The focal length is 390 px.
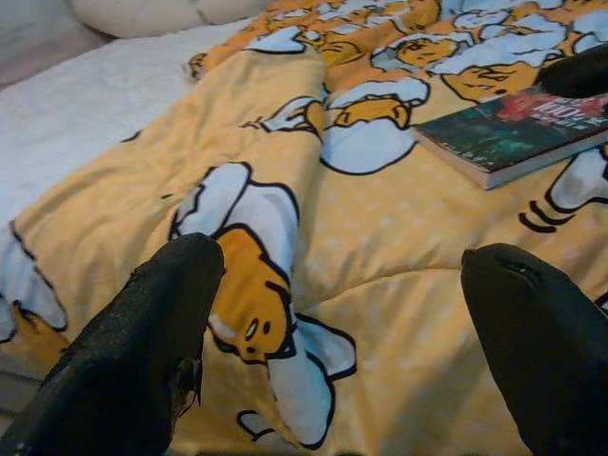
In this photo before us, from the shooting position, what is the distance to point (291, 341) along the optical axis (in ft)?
1.02

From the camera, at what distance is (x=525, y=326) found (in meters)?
0.07

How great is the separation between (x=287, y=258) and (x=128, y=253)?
190 millimetres

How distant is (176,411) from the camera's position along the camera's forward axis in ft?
0.24

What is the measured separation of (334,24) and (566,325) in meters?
1.01

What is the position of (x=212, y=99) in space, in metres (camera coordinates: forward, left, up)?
(0.556, 0.131, 0.183)

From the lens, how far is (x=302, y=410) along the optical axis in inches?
12.82

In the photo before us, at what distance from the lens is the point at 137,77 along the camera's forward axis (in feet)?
3.18

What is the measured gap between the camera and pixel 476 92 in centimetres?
49.8

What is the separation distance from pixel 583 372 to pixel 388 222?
0.29 m

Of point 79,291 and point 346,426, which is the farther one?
point 79,291

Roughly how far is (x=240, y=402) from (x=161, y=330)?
375 mm

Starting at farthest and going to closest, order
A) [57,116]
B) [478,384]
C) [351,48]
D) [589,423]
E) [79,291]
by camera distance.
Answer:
1. [57,116]
2. [351,48]
3. [79,291]
4. [478,384]
5. [589,423]

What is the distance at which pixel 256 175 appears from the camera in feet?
1.30

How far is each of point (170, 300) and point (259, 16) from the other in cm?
143.4

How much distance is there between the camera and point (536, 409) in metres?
0.07

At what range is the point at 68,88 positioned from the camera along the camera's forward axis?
1030mm

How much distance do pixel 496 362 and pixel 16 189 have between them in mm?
707

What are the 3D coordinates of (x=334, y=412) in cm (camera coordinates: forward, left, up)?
(32.7, -2.6, -15.6)

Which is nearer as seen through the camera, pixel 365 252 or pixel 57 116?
pixel 365 252

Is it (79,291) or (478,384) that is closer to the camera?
(478,384)

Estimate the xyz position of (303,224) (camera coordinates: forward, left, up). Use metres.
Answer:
(0.359, 0.000, 0.003)

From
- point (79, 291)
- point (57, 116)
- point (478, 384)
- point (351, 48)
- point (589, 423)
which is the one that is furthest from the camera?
point (57, 116)
